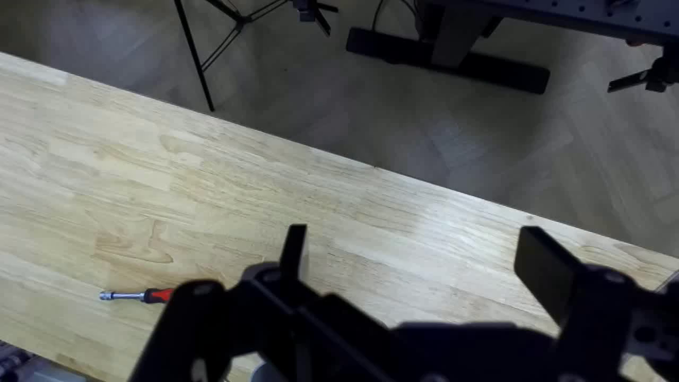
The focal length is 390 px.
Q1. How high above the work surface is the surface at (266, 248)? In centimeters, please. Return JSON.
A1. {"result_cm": 0.0}

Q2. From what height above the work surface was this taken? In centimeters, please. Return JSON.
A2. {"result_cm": 57.8}

